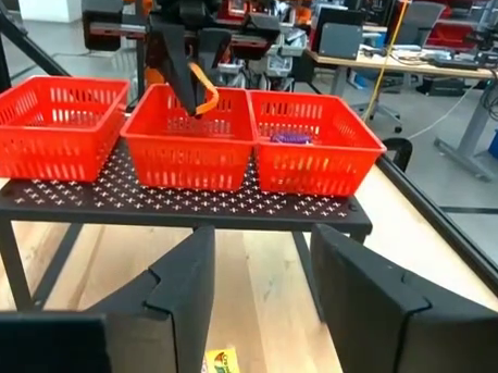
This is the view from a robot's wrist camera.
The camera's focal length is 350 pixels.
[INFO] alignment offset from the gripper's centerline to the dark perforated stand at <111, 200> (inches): 4.4 to the left and 2.6 down
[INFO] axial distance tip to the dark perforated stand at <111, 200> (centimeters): 17.7
